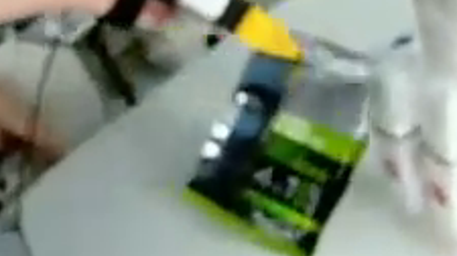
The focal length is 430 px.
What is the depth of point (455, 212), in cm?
21.4
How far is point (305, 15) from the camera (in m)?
0.618
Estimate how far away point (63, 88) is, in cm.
163.3
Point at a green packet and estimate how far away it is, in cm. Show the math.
Position in the image: (277, 159)
Opposite edges: (244, 228), (326, 63)
Size in pixels = √((326 - 244)² + (228 - 63)²) = 184 px
Real size ≈ 13.7 cm
Depth = focal length × real size / size in pixels = 430 × 13.7 / 184 = 32.0 cm
